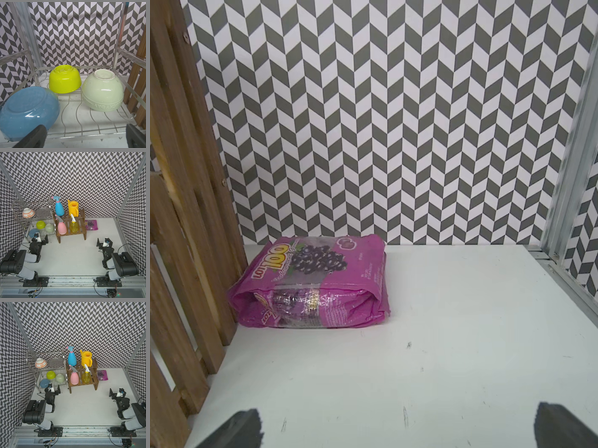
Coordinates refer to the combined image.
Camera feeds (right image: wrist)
The along-axis distance from the fingertips to the purple packet near (315,284) works out to 0.19 meters.
The left/right displacement of the purple packet near (315,284) relative to the tool tip is 0.07 meters left.
